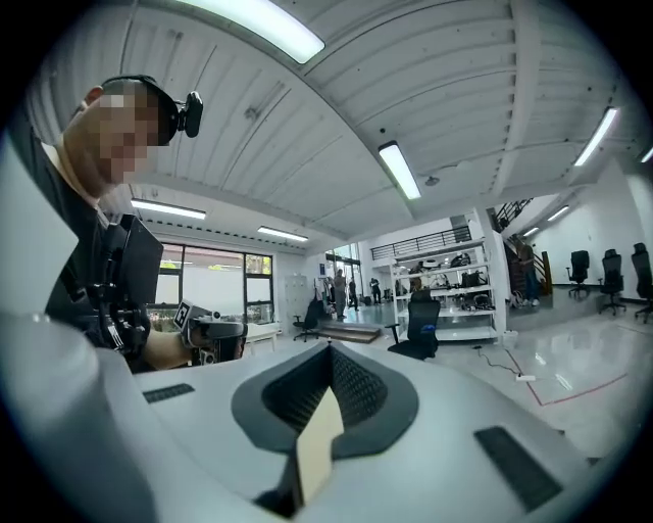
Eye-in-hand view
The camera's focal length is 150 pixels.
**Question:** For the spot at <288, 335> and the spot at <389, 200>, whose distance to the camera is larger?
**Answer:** The spot at <288, 335> is the farther one.

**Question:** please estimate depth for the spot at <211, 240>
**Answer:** Roughly 3.2m.

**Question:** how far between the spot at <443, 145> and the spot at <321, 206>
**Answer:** Around 2.1m, point to point.

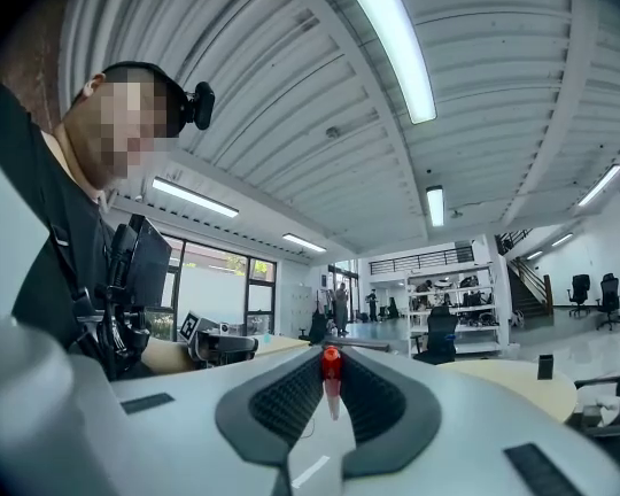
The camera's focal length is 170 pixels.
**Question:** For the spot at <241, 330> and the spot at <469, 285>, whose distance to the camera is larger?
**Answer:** The spot at <241, 330> is the farther one.

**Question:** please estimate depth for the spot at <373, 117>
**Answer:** Roughly 1.3m.

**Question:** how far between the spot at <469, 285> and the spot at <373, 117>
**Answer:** Around 3.4m, point to point.

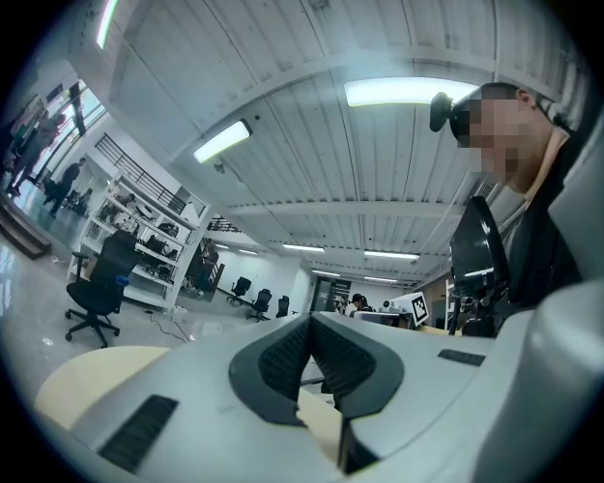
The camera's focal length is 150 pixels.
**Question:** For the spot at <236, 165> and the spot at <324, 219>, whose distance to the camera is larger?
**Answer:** The spot at <324, 219> is the farther one.

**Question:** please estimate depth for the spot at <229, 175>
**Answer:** Roughly 2.4m.

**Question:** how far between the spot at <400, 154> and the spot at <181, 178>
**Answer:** Around 3.9m, point to point.

